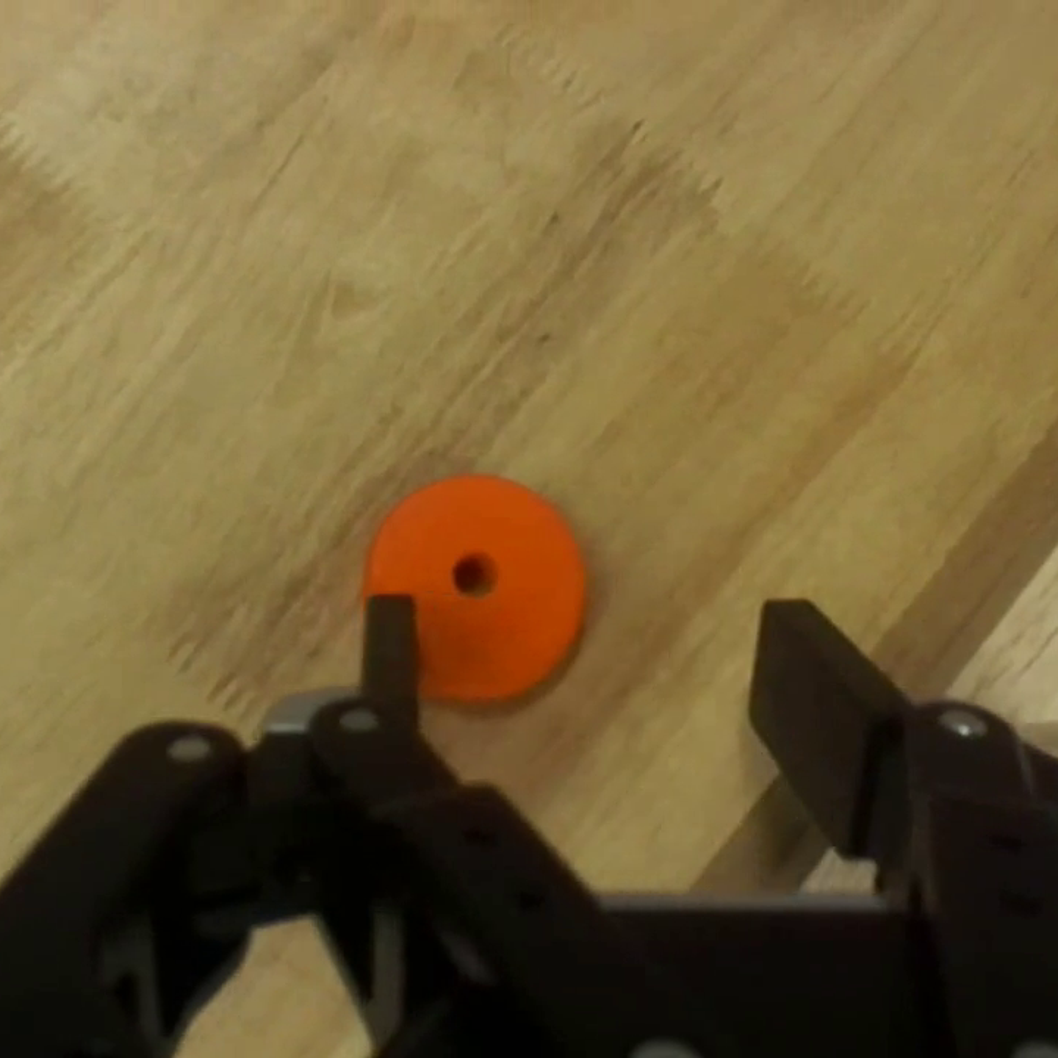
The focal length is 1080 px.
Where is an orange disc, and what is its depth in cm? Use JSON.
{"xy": [475, 553], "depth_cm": 18.0}
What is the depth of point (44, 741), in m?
0.177
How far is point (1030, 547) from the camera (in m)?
0.192
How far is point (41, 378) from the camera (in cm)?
19.1
